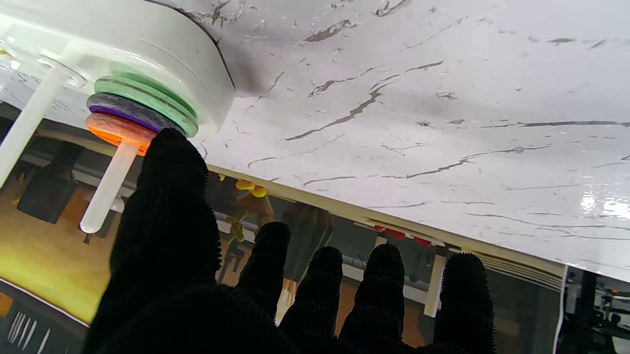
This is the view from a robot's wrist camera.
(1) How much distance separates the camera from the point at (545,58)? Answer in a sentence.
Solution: In camera coordinates, the point at (545,58) has a depth of 9.6 cm.
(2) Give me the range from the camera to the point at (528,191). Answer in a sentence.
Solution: Looking through the camera, the point at (528,191) is about 18.6 cm away.
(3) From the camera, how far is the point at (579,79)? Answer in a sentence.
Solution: The photo places the point at (579,79) at a depth of 9.8 cm.
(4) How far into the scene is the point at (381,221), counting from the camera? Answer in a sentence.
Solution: The distance from the camera to the point at (381,221) is 62.8 cm.
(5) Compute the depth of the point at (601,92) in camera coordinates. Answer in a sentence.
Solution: The point at (601,92) lies at roughly 9.9 cm from the camera.
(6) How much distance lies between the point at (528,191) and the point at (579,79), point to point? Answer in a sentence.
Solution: Measured point to point, the point at (528,191) and the point at (579,79) are 11.1 cm apart.
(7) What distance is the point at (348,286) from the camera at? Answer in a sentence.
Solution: The range from the camera to the point at (348,286) is 61.1 cm.
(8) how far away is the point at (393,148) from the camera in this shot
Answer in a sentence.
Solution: In camera coordinates, the point at (393,148) has a depth of 19.8 cm.
